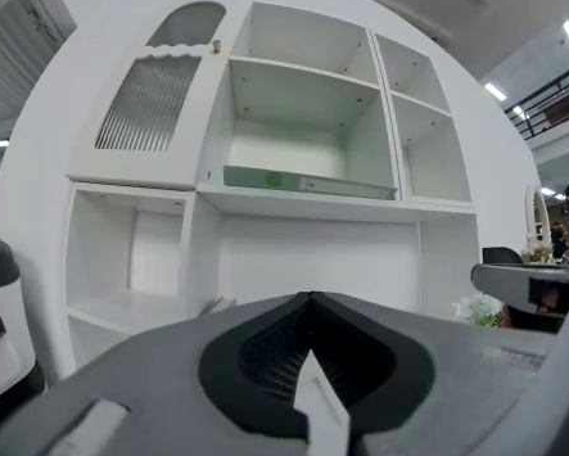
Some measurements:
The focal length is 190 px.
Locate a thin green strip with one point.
<305, 181>

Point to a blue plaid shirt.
There isn't a blue plaid shirt in this view.

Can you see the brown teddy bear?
no

